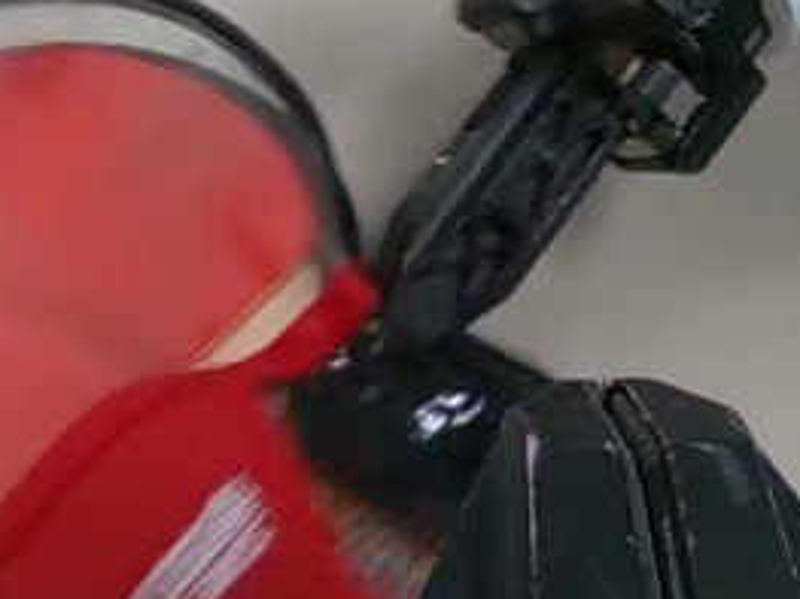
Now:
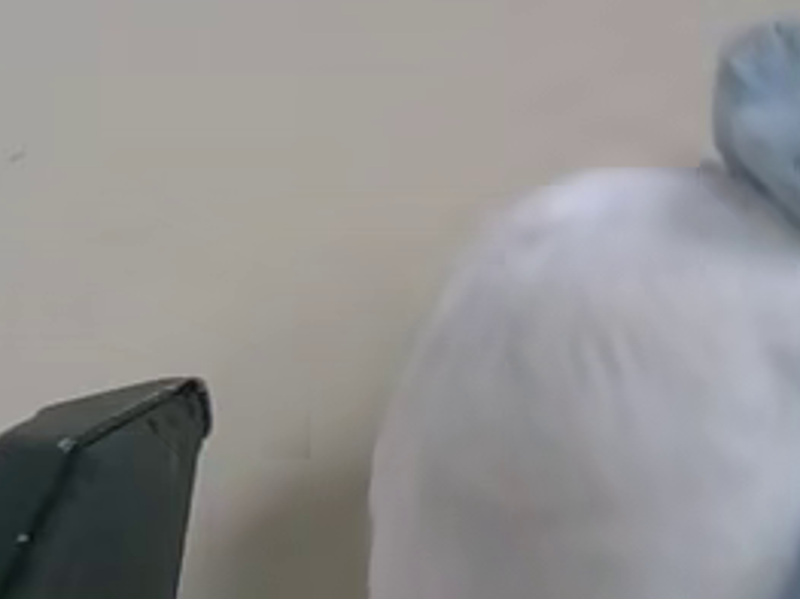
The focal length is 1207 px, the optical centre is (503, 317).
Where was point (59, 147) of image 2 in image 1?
out of view
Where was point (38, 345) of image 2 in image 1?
out of view
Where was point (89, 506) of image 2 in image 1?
on the gripper
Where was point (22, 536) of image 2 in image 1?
on the gripper
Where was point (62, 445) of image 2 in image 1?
on the gripper
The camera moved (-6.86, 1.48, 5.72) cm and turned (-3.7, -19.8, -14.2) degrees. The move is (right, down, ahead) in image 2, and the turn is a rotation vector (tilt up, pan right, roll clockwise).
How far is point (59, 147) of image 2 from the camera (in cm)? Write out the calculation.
Match in image 1: out of view, so can't triangulate
Depth by eye: about 27.4 cm
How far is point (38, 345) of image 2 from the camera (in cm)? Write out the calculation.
Match in image 1: out of view, so can't triangulate
Depth by eye: about 23.2 cm
